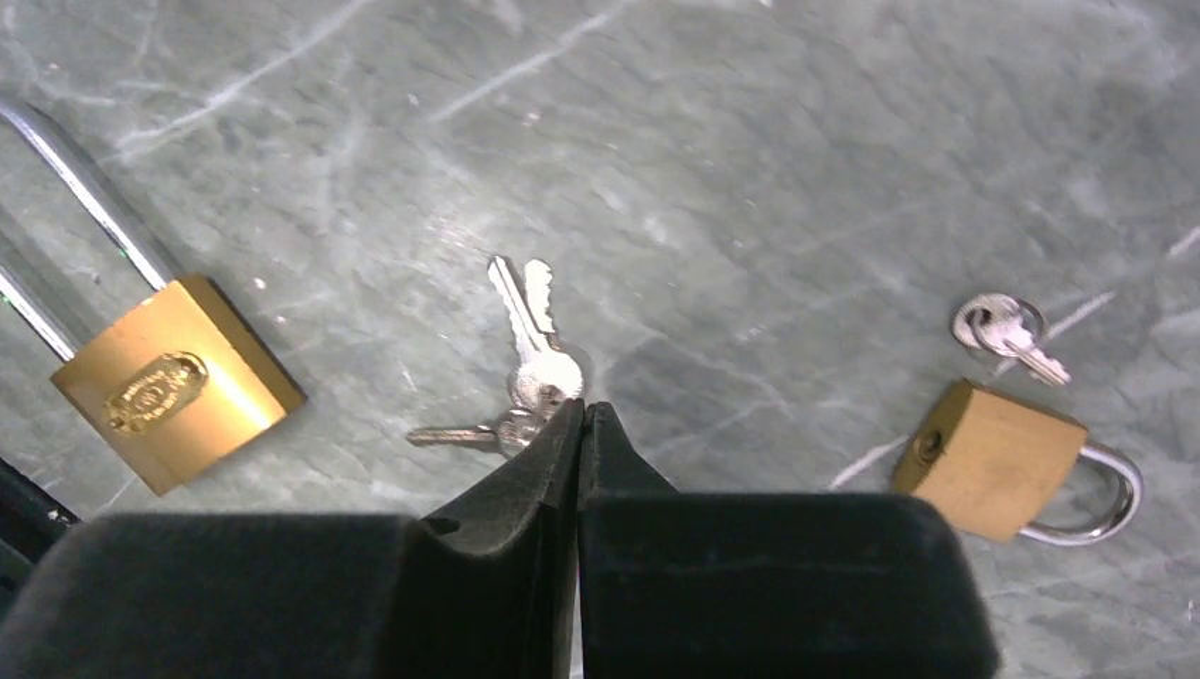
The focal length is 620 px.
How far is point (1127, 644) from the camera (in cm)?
17.6
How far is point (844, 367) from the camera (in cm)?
15.8
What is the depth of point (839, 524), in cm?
3.4
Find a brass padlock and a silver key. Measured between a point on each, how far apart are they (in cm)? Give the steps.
Brass padlock: pixel (994, 451), depth ≈ 14.7 cm
Silver key: pixel (548, 368), depth ≈ 16.7 cm
Difference in the image plane ≈ 11.1 cm
Depth difference = 16.7 - 14.7 = 2.0 cm
Distance = √(difference in the image plane² + depth difference²) = √(11.1² + 2.0²) = 11.3 cm
